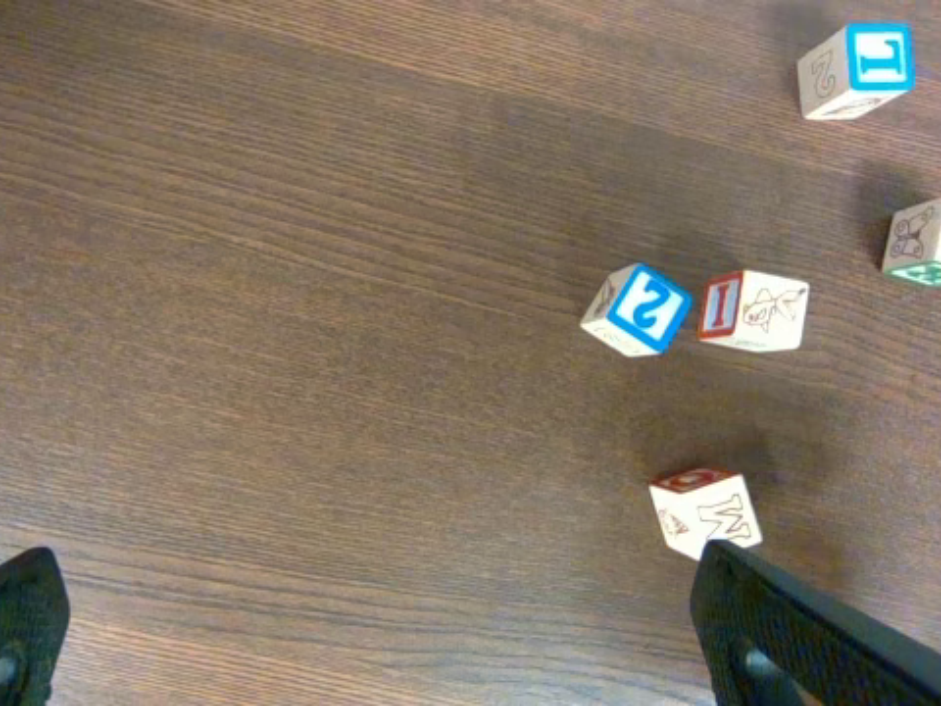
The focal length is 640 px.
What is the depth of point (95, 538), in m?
0.283
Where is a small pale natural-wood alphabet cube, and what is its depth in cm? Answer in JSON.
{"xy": [702, 503], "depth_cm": 27.1}
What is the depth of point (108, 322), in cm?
29.0
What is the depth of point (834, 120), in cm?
31.8
